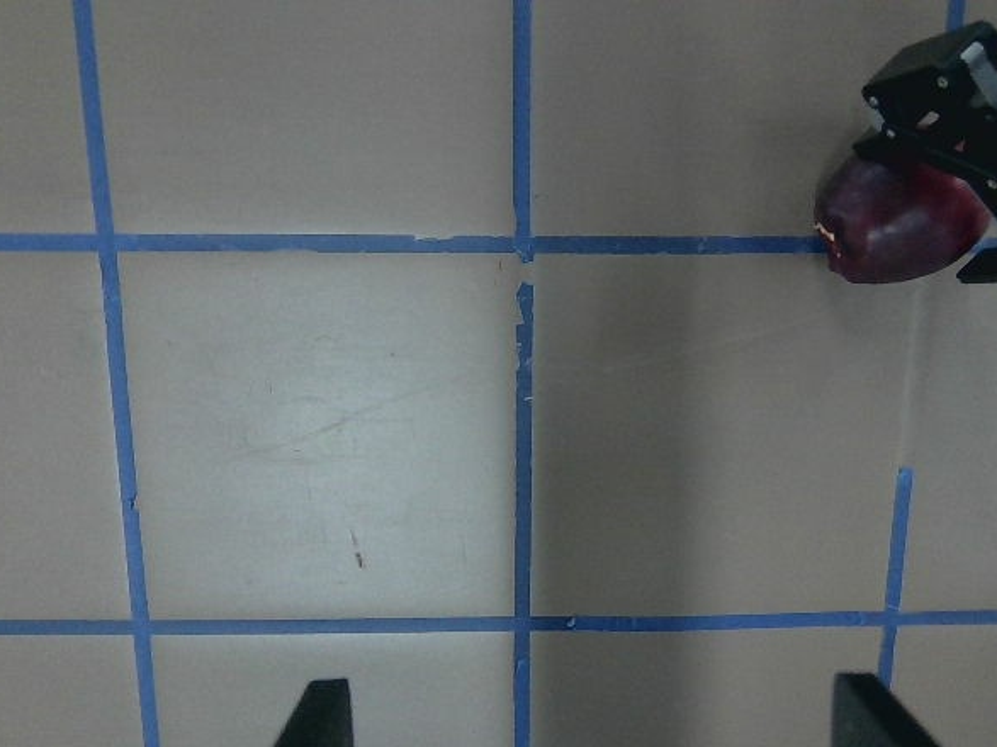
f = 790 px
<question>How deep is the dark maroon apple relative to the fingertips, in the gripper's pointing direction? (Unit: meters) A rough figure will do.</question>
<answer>about 0.26 metres</answer>
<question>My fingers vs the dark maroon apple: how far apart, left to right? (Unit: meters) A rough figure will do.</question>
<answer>right by 0.18 metres</answer>
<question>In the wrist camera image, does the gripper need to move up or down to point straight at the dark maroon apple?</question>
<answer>up</answer>
